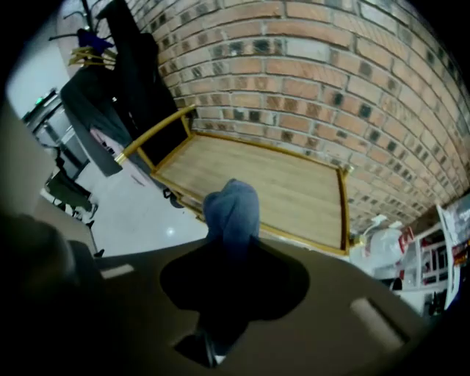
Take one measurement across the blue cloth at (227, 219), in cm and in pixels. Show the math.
True size ~ 5.5 cm
Edge pixels: (205, 220), (258, 218)
Size in pixels = sqrt((258 - 205)**2 + (220 - 218)**2) = 53 px
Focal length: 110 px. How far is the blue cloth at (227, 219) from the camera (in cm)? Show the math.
Distance = focal length * true size / size in pixels = 110 * 5.5 / 53 = 11.4 cm
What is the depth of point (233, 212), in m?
0.10
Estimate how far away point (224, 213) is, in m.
0.11
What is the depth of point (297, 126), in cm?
34.5
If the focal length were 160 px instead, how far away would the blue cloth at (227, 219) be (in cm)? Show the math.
Distance = focal length * true size / size in pixels = 160 * 5.5 / 53 = 16.6 cm
